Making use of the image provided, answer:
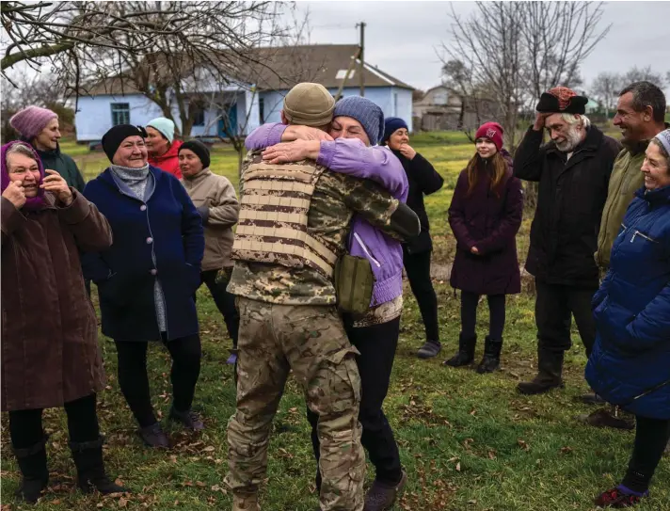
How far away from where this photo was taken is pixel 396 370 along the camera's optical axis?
19.4ft

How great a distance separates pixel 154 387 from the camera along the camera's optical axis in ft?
18.4

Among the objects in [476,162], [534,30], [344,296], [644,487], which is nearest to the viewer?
[344,296]

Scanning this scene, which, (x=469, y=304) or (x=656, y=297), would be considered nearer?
(x=656, y=297)

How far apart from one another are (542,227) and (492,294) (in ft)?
2.90

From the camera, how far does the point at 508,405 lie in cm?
509

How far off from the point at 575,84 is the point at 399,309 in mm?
10069

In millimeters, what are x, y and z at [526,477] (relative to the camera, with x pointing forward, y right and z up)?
(3908, 1150, -1334)

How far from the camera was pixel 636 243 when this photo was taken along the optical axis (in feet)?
11.3

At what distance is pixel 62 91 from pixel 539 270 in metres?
5.79

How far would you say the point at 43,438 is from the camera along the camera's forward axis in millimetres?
3744

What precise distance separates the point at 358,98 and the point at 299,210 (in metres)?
0.66

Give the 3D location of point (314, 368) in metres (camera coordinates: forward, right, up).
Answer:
(2.92, -0.09, -0.51)

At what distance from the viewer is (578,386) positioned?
552 centimetres

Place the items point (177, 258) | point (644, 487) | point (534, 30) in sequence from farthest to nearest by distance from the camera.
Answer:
point (534, 30) → point (177, 258) → point (644, 487)

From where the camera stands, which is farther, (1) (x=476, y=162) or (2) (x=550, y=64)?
(2) (x=550, y=64)

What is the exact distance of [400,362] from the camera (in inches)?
241

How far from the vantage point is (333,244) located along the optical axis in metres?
2.95

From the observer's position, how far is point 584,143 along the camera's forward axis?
16.0 feet

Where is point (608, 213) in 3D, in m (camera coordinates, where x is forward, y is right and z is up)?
(4.39, 1.85, 0.29)

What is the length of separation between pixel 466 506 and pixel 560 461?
0.84m

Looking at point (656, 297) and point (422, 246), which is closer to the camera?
point (656, 297)

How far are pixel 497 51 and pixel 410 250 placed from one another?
6.35 m
